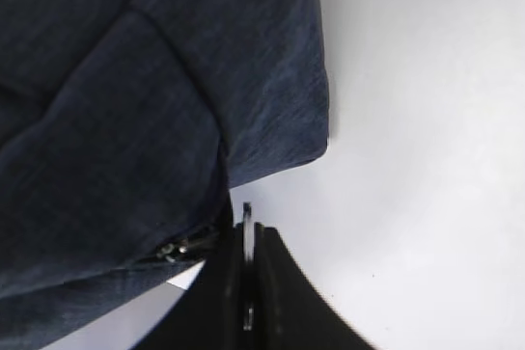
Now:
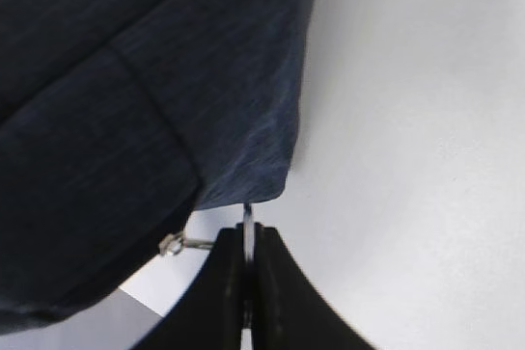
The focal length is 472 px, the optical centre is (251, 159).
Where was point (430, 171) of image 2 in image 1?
[448, 88]
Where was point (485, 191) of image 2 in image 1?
[509, 96]
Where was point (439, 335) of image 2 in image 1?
[485, 261]
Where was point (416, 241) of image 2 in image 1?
[445, 167]
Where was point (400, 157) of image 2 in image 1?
[415, 81]
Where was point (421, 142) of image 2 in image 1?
[433, 59]
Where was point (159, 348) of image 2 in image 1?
on the gripper
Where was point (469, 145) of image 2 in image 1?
[484, 50]
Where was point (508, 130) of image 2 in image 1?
[521, 24]
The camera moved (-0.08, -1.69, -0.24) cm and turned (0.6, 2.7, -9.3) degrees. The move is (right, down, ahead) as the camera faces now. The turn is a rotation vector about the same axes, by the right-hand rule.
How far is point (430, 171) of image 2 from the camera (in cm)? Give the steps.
Same point in image 1: (448, 88)
Lens distortion: small
Corrected for the turn = (448, 88) rotated by (-0.6, -2.7, 9.3) degrees = (430, 125)
Parallax in y = 125 - 171 = -46 px
Pixels from centre = 125 - 159 = -34 px
Depth = (focal length * move down - pixels from centre * move ahead) / parallax = (472 * (-1.69) - (-34) * (-0.24)) / (-46) = (-797.68 - 8.16) / (-46) = -805.84 / (-46) = 17.5 cm
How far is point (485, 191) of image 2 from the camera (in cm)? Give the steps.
Same point in image 1: (509, 96)
Lens distortion: small
Corrected for the turn = (509, 96) rotated by (-0.6, -2.7, 9.3) degrees = (487, 142)
Parallax in y = 142 - 191 = -49 px
Pixels from centre = 142 - 159 = -17 px
Depth = (focal length * move down - pixels from centre * move ahead) / parallax = (472 * (-1.69) - (-17) * (-0.24)) / (-49) = (-797.68 - 4.08) / (-49) = -801.76 / (-49) = 16.4 cm
